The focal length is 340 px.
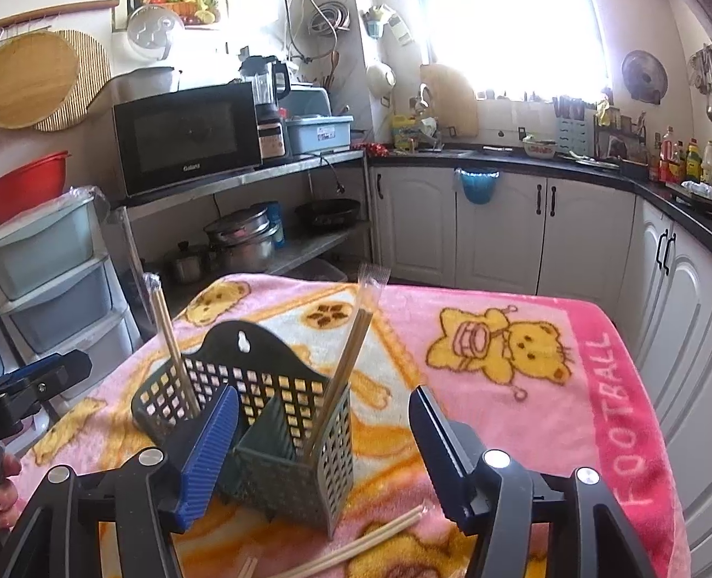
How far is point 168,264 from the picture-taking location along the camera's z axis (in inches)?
41.72

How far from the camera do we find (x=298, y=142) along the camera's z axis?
1231mm

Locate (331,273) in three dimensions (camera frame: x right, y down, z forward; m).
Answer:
(-0.103, -0.067, 1.432)

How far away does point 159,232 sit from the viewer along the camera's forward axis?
1.09 metres

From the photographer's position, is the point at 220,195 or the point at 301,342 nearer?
the point at 301,342

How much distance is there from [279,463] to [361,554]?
0.12 meters

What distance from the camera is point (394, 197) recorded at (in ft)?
5.17

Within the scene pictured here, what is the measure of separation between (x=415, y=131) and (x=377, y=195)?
48.0 cm

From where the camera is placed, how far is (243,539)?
21.9 cm

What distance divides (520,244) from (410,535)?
1367mm

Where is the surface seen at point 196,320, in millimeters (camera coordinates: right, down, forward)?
(-301, 58, 586)

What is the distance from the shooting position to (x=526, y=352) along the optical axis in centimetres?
42.3

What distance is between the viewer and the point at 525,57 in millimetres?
1413

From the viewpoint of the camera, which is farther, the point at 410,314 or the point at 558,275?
the point at 558,275

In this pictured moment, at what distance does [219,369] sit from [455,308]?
0.40m

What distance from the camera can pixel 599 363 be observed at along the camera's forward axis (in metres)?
0.38

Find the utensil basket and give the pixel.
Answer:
[260,414]

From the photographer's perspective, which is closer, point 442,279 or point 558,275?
point 558,275
